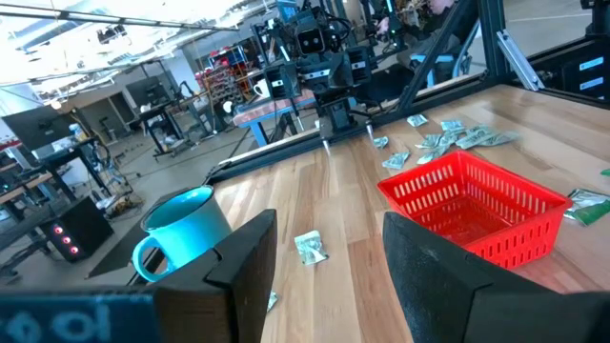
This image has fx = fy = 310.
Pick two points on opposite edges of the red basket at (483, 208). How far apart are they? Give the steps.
True span ≈ 15.9 cm
Edges: (403, 172), (554, 241)
Span in pixels = √((554 - 403)² + (241 - 172)²) = 166 px
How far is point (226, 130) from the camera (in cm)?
459.8
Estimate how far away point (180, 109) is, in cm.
438.7
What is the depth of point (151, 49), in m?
4.064
